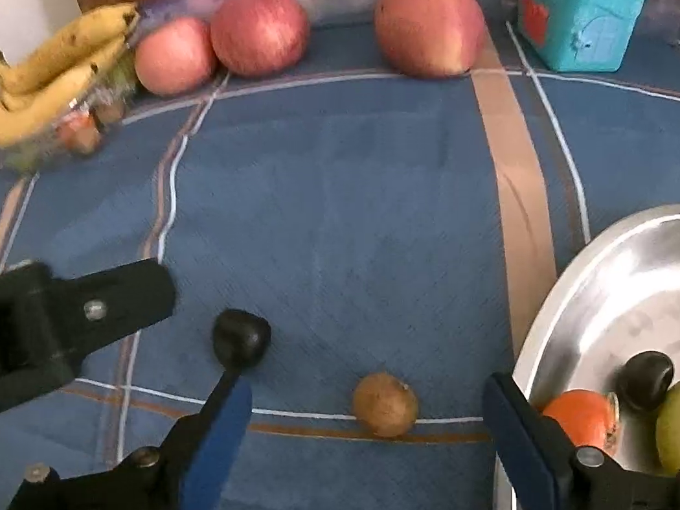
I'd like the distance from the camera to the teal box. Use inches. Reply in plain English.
It's about 8 inches away.
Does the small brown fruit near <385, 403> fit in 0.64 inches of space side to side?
no
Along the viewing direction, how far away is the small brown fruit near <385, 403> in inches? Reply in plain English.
About 6 inches from the camera.
